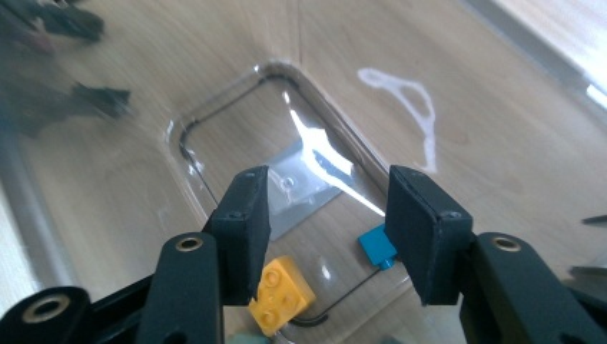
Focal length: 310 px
Question: Find the depth of the surface at (115,85).
A. 131 millimeters
B. 260 millimeters
C. 514 millimeters
Answer: B.

Question: I'm checking: the surface at (20,240) further than 500 millimeters from the camera?
A. Yes
B. No
Answer: B.

Question: Give me the depth of the surface at (540,36).
A. 152 millimeters
B. 248 millimeters
C. 406 millimeters
D. 663 millimeters
Answer: B.

